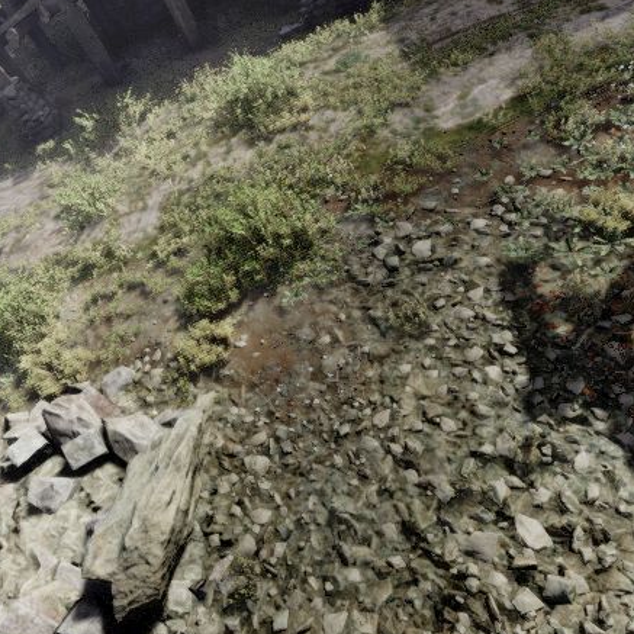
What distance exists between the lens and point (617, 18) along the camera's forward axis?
6959mm

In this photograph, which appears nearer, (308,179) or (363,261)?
(363,261)

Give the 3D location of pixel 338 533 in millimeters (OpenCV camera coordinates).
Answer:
(187, 2000, 4277)

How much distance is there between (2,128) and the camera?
1208 centimetres

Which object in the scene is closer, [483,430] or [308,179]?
[483,430]

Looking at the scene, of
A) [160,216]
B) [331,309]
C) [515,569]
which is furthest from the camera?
[160,216]

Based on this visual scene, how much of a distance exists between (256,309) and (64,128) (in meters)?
8.74

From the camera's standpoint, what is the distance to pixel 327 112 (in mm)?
7942

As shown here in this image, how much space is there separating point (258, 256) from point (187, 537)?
140 inches

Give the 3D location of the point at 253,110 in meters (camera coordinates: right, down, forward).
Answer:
(-1.23, -3.85, 8.70)

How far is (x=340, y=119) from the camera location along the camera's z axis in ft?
25.3

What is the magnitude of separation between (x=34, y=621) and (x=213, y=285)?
3.97m

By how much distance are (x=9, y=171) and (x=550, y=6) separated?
36.5 feet

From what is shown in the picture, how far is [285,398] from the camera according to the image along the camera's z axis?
5190 mm

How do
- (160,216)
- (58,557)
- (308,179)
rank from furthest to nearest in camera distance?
1. (160,216)
2. (308,179)
3. (58,557)

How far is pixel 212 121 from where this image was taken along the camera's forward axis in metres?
8.94

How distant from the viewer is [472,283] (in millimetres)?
5350

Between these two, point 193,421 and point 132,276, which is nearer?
point 193,421

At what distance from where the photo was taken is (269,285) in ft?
20.4

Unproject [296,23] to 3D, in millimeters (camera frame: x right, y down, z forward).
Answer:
(-475, -6301, 10097)

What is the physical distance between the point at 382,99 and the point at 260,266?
11.2ft

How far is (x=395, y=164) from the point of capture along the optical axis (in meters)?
6.85

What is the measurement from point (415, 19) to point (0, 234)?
8.90m
